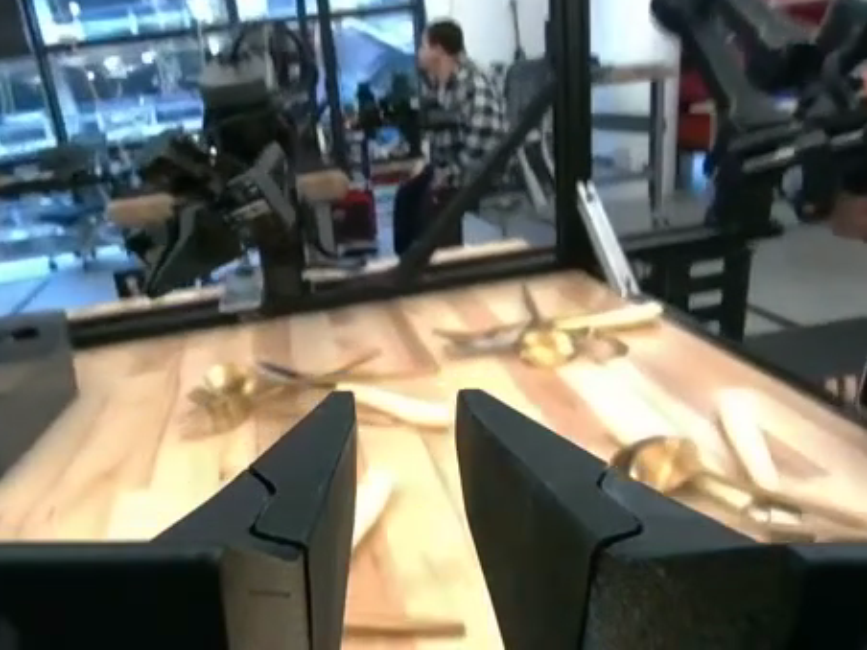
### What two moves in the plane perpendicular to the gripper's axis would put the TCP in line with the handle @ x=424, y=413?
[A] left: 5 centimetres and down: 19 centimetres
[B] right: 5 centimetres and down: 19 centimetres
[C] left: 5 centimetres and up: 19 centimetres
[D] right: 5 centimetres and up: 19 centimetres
B

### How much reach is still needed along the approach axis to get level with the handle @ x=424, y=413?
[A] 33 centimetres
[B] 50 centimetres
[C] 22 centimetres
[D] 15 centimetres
A

